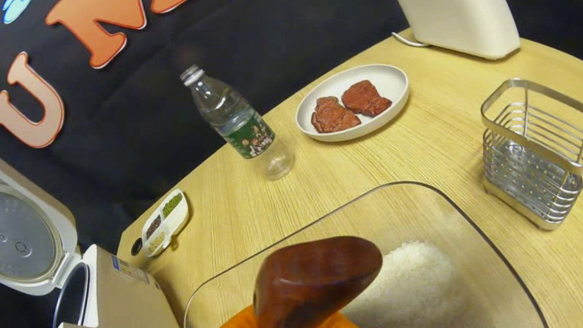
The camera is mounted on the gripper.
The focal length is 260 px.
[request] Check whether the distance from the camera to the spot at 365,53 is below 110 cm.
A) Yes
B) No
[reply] A)
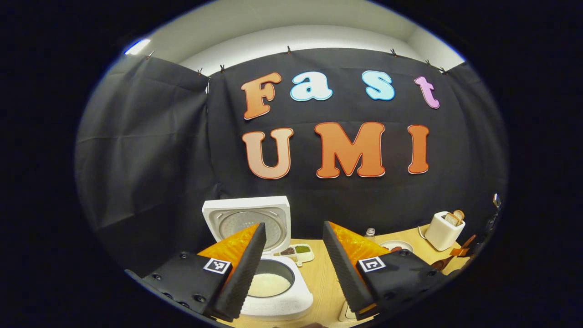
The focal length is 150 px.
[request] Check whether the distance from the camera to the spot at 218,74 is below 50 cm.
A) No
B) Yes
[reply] A)
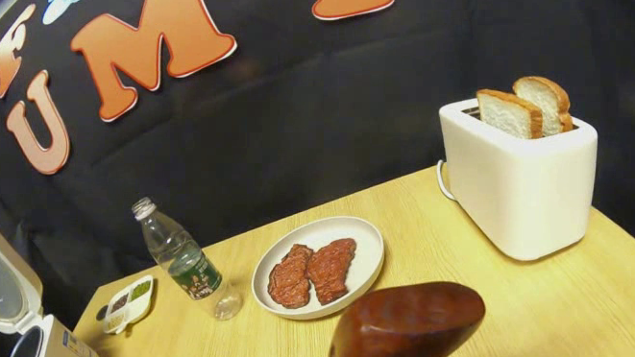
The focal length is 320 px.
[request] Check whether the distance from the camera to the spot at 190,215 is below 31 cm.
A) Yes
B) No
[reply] B)
